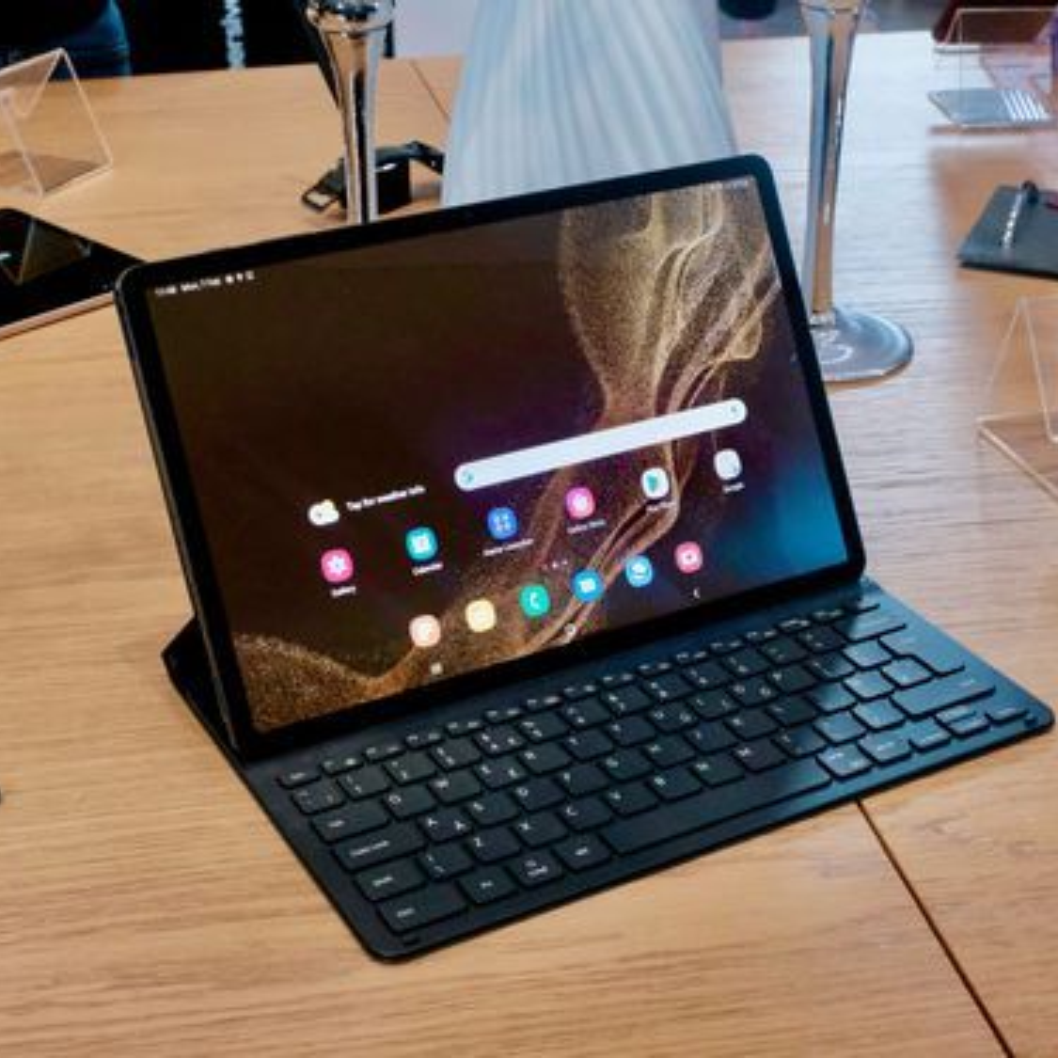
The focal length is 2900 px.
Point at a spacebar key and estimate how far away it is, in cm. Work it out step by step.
Position in the image: (715, 808)
Opposite edges: (607, 842), (825, 771)
Apparent span = √((825 − 607)² + (842 − 771)²) = 229 px
Physical span ≈ 8.1 cm
Depth = focal length × physical span / apparent span = 2900 × 8.1 / 229 = 102.6 cm
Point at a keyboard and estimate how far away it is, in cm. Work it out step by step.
Position in the image: (630, 763)
Opposite edges: (297, 853), (1014, 684)
Apparent span = √((1014 − 297)² + (853 − 684)²) = 737 px
Physical span ≈ 26.6 cm
Depth = focal length × physical span / apparent span = 2900 × 26.6 / 737 = 104.7 cm
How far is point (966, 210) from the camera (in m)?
1.547
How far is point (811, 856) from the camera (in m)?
1.012
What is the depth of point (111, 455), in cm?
126.5
